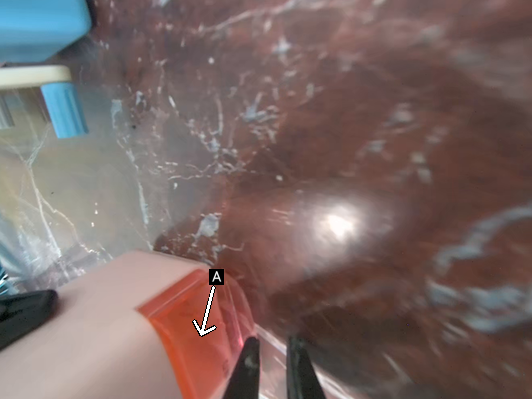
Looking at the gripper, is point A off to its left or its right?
Left.

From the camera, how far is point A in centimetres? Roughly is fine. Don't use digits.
Ten centimetres.

